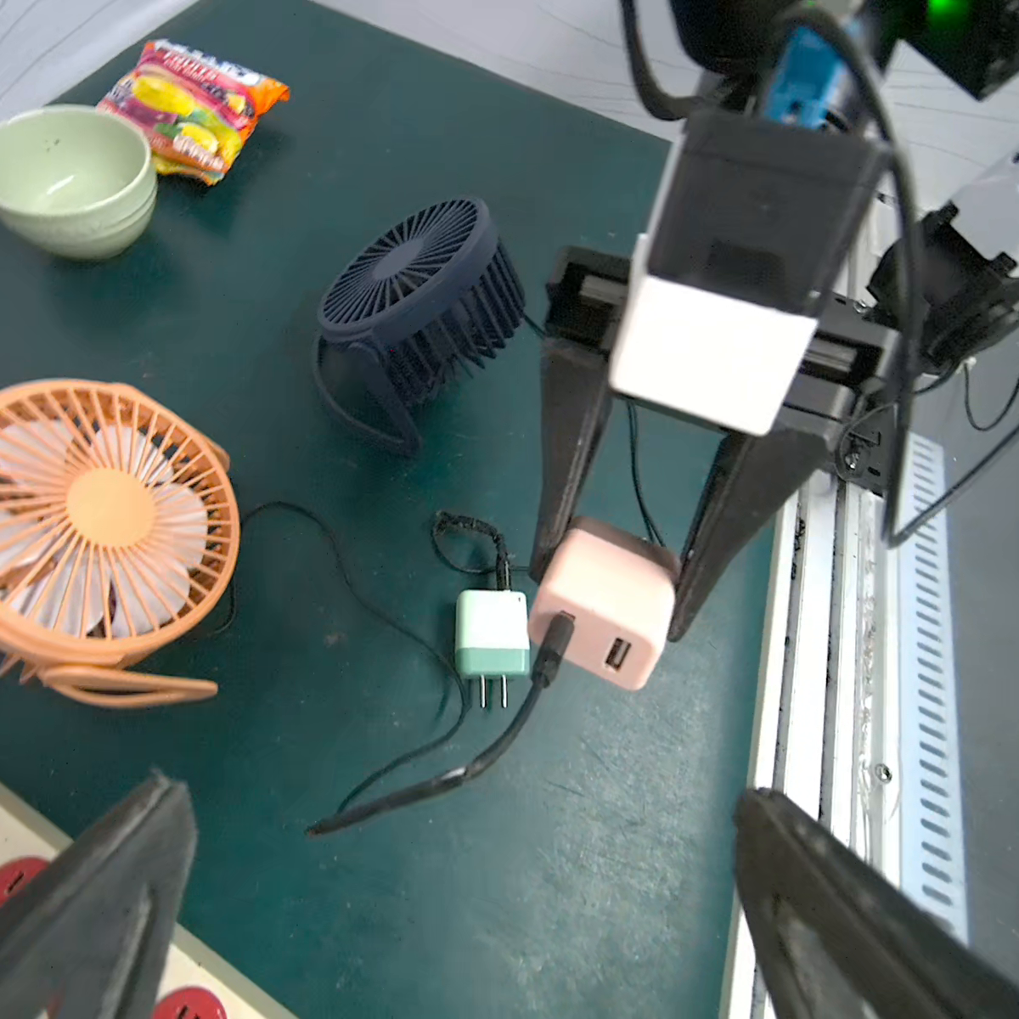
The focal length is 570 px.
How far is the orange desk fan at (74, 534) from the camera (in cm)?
24.7
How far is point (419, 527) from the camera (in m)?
0.380
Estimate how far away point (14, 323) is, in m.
0.399
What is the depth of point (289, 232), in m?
0.479
